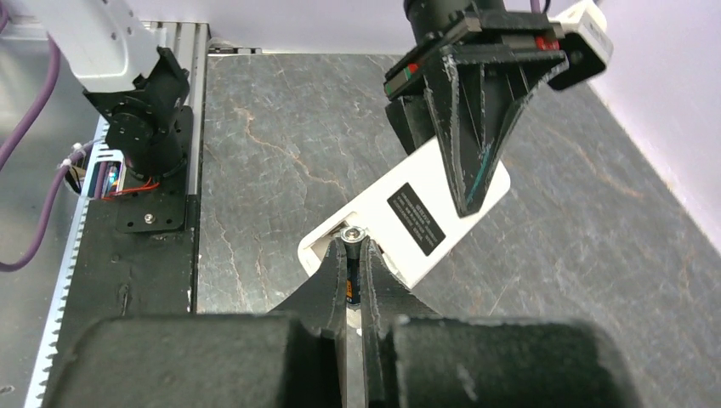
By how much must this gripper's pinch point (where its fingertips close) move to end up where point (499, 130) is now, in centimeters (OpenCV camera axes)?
(8.5, -6.1, 6.8)

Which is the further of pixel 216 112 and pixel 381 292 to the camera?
pixel 216 112

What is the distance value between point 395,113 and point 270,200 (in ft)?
0.884

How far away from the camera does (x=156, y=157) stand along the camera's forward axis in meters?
0.401

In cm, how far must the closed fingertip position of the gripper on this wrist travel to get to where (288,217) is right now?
31.3

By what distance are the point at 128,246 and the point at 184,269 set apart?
6.6cm

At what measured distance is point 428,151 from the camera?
20.2 cm

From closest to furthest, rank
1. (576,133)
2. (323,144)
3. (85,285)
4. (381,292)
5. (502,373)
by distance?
(502,373), (381,292), (85,285), (323,144), (576,133)

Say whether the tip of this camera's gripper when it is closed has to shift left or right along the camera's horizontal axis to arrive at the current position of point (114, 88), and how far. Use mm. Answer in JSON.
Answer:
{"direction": "left", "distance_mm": 214}

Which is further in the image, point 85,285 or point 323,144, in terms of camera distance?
point 323,144

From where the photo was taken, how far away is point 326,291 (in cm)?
9.1

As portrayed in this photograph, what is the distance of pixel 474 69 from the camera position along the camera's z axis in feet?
0.642

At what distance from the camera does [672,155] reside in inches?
23.68

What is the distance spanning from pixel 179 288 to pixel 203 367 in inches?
15.73

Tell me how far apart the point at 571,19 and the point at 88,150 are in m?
0.530

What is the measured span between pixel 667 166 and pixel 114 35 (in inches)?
30.87

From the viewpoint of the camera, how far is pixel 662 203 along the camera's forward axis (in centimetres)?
56.3

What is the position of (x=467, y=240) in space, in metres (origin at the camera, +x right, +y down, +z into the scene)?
(0.139, 0.046, 0.472)

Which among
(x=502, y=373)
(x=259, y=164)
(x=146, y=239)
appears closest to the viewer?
(x=502, y=373)

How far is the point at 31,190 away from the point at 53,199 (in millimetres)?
37

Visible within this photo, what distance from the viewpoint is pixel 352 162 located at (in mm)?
513

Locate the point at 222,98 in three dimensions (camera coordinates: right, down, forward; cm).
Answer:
(-20.3, -15.8, 54.4)

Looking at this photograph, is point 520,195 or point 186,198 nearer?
point 186,198

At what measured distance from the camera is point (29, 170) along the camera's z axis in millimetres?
430

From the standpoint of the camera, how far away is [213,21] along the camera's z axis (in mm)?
638

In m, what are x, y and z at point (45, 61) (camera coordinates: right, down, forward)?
(-0.455, -0.208, 0.529)

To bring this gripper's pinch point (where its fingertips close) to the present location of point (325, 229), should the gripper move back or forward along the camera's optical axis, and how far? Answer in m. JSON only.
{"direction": "forward", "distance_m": 0.021}
